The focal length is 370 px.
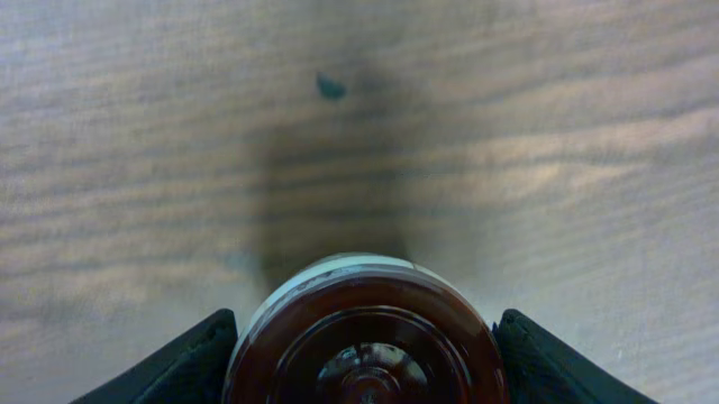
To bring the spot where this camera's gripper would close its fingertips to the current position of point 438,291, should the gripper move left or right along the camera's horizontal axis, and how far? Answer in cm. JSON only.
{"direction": "right", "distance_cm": 1.9}

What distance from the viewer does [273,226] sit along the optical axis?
0.17m

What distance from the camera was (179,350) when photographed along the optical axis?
0.231 feet

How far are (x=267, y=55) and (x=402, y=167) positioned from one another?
85 millimetres

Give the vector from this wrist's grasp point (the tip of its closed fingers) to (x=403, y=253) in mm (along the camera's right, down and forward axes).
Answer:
(20, -10, 73)

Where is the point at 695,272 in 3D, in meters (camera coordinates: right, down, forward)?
(0.158, 0.033, 0.171)

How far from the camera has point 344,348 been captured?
8.3 cm

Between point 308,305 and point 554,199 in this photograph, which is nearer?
point 308,305

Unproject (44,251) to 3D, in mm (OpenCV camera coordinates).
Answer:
(-143, 22, 162)

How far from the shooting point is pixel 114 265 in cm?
16.3

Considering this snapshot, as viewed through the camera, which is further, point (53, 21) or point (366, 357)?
point (53, 21)

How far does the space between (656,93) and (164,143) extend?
24.2 cm

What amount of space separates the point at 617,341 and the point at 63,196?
26.3 centimetres

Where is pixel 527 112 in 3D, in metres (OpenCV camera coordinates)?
(0.081, -0.044, 0.178)

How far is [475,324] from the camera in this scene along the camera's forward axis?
8.7 cm

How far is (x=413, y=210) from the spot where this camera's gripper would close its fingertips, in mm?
85

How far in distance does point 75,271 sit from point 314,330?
0.14 m

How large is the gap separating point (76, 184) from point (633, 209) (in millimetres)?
262

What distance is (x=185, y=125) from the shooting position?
17.2cm

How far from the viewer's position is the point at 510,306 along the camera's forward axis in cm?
16.6

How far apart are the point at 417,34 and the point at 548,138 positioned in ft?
0.27

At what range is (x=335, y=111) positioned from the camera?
0.574 ft

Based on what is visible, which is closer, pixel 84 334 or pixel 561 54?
pixel 84 334

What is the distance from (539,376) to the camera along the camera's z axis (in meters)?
0.07

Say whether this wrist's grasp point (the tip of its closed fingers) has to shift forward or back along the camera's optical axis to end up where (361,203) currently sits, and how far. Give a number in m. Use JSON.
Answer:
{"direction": "forward", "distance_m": 0.075}
